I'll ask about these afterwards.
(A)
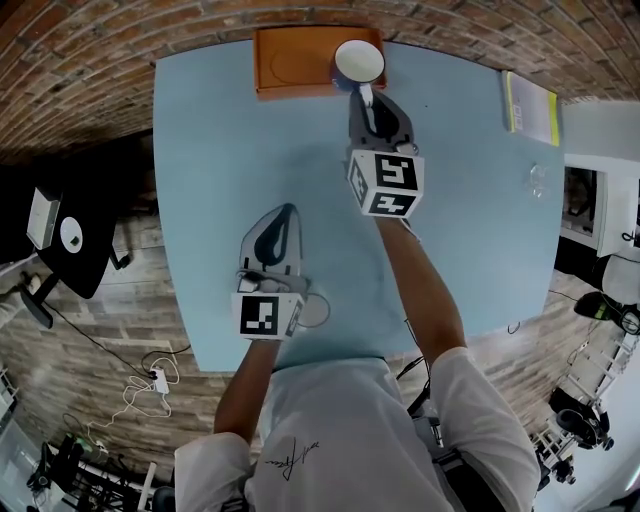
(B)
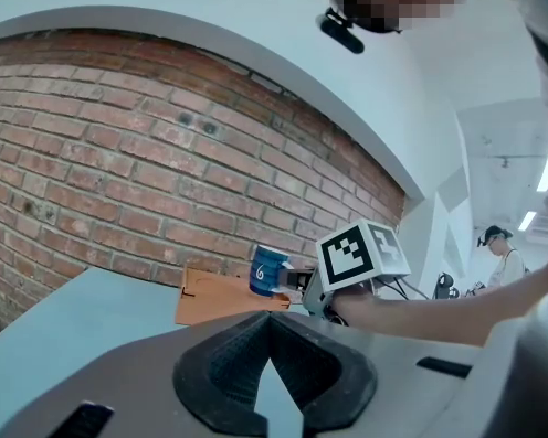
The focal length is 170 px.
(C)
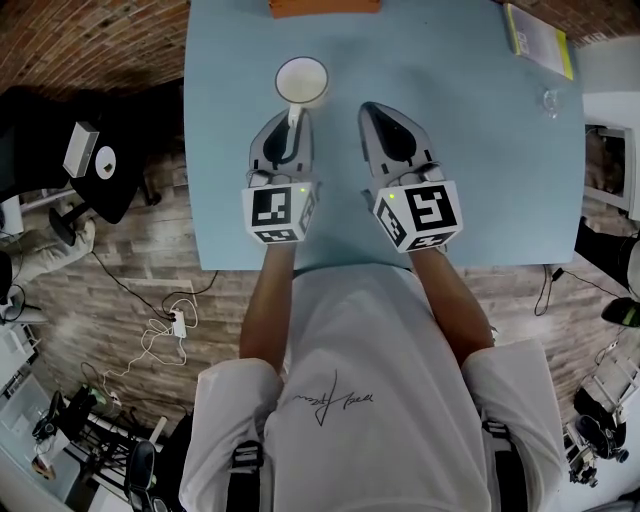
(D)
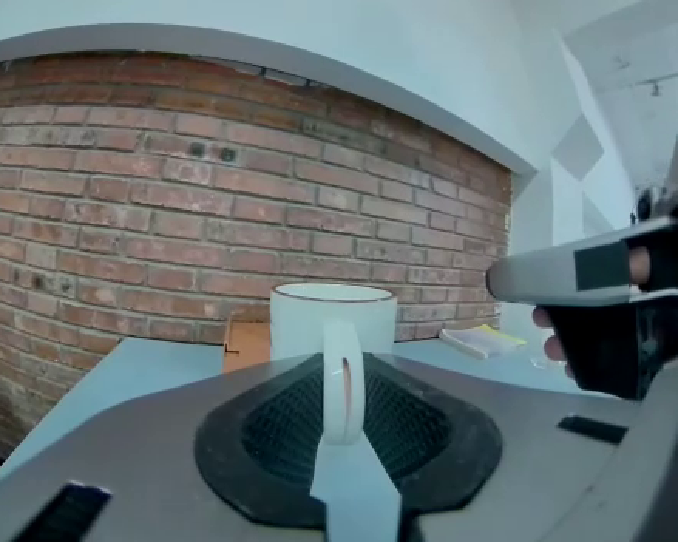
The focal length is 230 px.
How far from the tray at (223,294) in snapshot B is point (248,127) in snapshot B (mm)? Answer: 443 mm
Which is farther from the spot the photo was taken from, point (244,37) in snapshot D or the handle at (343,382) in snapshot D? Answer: point (244,37) in snapshot D
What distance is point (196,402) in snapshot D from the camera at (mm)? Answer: 66 mm
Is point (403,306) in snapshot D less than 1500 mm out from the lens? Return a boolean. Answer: true
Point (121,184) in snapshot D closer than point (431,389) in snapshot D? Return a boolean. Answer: false
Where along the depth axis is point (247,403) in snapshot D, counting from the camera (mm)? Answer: 69 mm
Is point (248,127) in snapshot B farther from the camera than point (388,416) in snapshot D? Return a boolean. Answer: true
